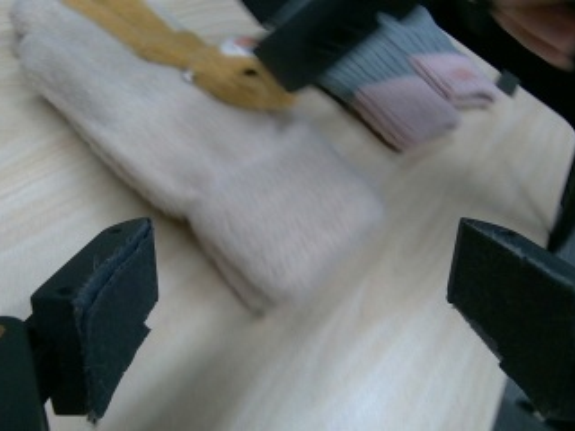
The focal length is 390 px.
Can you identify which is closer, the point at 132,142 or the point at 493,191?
the point at 132,142

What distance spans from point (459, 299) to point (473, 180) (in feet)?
0.657

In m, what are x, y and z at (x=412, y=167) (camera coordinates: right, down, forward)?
(0.080, -0.031, 0.255)

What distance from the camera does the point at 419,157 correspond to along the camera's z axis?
265 mm

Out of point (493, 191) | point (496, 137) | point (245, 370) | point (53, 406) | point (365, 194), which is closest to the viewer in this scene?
point (53, 406)

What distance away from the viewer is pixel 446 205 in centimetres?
24.5

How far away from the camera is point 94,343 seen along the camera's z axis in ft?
0.217

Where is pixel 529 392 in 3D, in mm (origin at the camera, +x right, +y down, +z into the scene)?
(46, 34, 76)

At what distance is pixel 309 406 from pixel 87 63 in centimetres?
16.4

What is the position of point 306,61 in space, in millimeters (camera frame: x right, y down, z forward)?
(6, -51, 129)

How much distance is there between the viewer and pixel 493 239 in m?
0.085

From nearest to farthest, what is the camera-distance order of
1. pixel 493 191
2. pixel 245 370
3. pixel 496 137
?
pixel 245 370 → pixel 493 191 → pixel 496 137

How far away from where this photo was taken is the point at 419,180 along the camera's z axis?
250mm

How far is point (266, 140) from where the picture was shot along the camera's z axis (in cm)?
16.7

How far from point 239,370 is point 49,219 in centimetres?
9.5

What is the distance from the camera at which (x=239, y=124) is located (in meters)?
0.164

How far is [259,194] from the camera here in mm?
154

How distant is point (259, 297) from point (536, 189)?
0.812ft

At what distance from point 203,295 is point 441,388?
110 millimetres

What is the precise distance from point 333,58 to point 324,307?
0.103 meters

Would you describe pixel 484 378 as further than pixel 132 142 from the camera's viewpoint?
Yes

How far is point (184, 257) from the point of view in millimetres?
162

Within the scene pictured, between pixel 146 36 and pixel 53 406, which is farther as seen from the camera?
pixel 146 36
